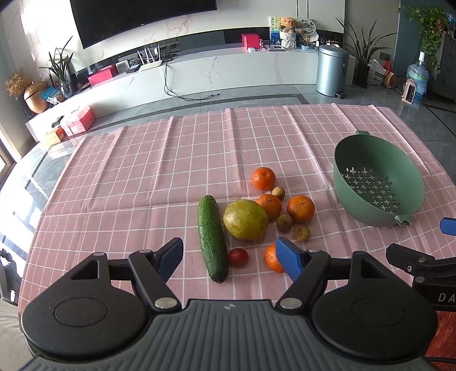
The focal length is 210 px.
If the big yellow-green fruit at (245, 219) and the small tomato at (238, 257) were each packed in a box cut exactly to size, which box would the big yellow-green fruit at (245, 219) go into, the bigger box or the smaller box?
the bigger box
Would a sticker reading 'bigger of the pair' be misplaced if it went on the big yellow-green fruit at (245, 219) rather than the small tomato at (238, 257)?
no
